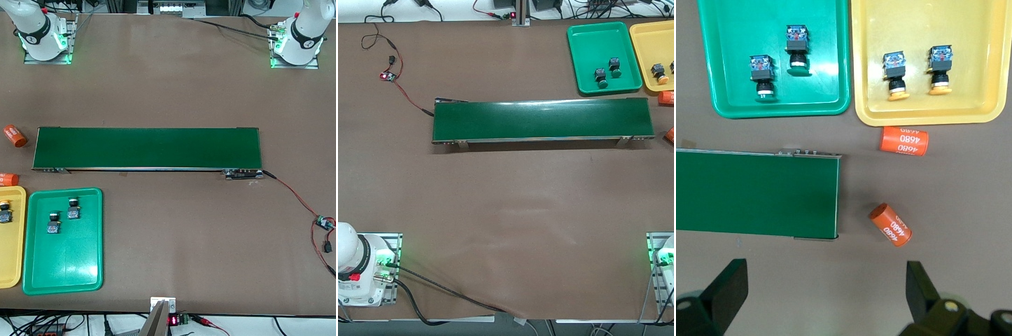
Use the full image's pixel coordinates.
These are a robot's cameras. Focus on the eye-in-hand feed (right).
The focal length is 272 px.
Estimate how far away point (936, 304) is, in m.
0.108
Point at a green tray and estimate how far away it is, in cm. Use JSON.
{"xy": [778, 110], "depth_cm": 49.4}
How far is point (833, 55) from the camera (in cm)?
48.7
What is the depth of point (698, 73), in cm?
50.1
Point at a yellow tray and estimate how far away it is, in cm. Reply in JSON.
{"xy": [929, 117], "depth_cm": 48.9}
